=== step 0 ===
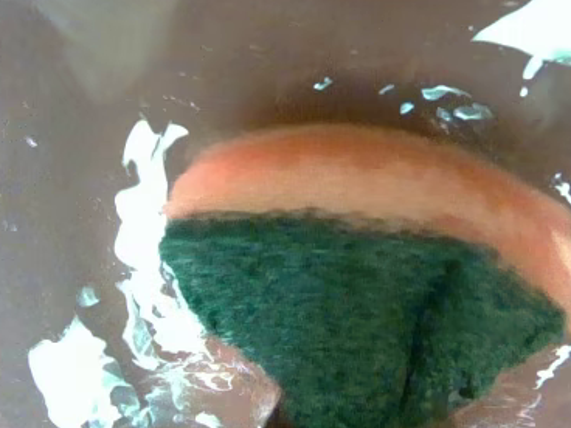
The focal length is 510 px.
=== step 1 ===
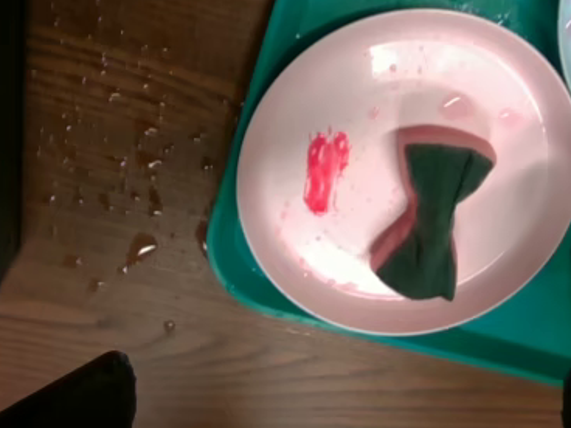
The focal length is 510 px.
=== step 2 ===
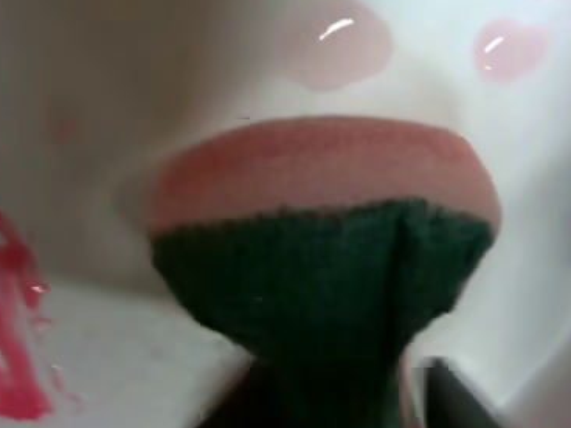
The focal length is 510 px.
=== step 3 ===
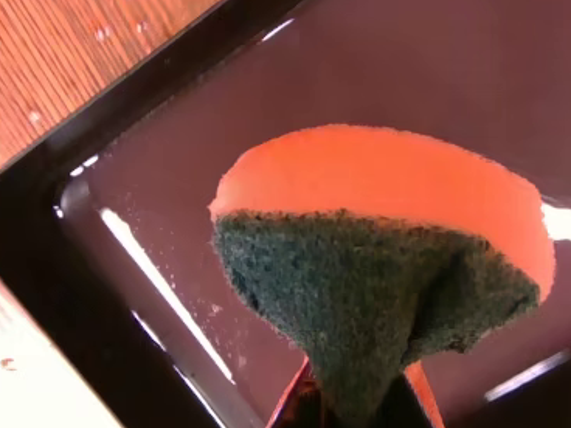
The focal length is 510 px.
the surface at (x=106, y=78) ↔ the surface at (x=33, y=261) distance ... 2.9 inches
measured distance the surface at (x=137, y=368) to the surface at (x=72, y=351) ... 1.2 inches
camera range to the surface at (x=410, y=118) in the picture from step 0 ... 2.8 inches
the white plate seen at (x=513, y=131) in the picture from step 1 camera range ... 10.4 inches
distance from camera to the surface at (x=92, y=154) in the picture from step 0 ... 3.2 inches
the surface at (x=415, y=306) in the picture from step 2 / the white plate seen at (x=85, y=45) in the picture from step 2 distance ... 2.4 inches
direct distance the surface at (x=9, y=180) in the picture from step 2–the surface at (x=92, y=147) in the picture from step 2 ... 0.6 inches
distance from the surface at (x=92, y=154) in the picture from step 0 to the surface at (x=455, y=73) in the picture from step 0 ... 2.2 inches
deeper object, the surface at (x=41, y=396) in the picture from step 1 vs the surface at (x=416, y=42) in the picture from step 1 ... the surface at (x=416, y=42) in the picture from step 1
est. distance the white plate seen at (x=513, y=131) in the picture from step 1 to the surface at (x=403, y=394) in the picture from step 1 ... 8.0 inches
